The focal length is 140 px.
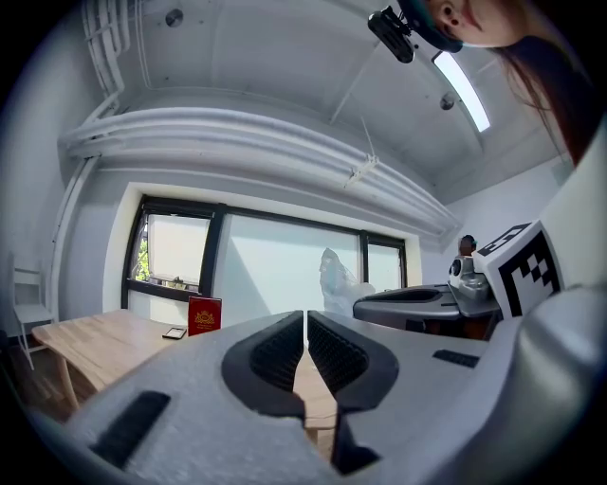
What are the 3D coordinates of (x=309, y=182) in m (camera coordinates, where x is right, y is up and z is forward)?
(0.058, 0.559, 1.287)

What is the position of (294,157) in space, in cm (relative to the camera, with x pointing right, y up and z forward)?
(-6.6, 61.9, 96.5)

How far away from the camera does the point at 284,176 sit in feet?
3.995

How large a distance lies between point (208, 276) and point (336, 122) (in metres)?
2.377

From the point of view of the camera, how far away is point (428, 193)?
1257mm

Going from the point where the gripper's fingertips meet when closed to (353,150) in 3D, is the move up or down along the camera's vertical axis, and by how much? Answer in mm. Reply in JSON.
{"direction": "up", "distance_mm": 711}

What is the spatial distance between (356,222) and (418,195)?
74.5cm

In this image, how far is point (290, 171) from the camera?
114.9 centimetres

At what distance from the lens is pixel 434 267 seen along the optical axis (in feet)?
6.210

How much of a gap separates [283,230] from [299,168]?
67.1 cm

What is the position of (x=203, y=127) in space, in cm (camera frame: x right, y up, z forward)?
(-69.1, 79.1, 70.8)

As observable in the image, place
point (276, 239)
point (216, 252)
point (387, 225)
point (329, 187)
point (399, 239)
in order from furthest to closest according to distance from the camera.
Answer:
point (399, 239), point (387, 225), point (276, 239), point (329, 187), point (216, 252)

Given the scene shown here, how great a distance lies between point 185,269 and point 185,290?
239 mm

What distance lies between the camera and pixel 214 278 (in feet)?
3.833

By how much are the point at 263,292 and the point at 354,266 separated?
1112 millimetres

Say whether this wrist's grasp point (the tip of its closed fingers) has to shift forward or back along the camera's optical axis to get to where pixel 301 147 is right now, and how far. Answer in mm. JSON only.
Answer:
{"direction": "forward", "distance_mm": 814}

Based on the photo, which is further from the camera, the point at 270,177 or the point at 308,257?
the point at 308,257

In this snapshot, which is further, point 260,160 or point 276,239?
point 276,239

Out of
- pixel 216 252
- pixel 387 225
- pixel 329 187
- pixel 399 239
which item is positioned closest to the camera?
pixel 216 252

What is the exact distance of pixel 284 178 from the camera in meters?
1.247

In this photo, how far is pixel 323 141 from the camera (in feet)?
2.717

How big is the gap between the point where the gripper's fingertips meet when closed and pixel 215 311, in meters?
0.762

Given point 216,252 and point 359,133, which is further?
point 359,133

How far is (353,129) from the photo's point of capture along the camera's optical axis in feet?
5.560

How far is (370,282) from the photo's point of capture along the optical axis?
171.3cm

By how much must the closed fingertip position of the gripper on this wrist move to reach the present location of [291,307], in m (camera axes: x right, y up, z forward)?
(-0.128, -0.616, 1.258)

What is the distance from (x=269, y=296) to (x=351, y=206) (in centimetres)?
124.3
